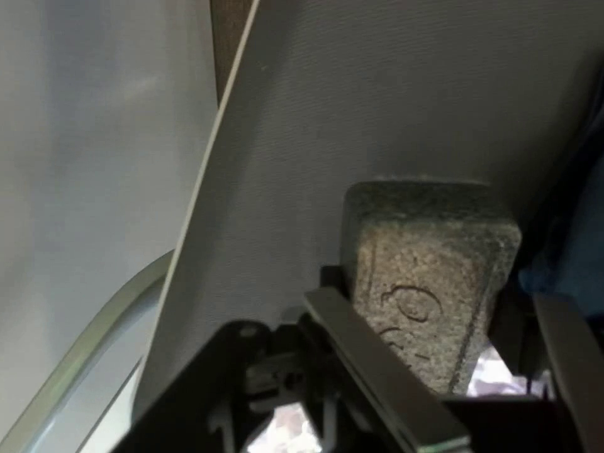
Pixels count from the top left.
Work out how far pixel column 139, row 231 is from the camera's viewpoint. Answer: Approx. 0.668 metres.
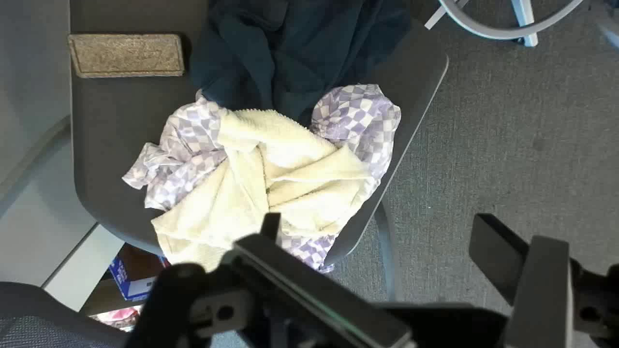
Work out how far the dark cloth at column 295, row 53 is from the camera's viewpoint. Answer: Approx. 0.424 metres.
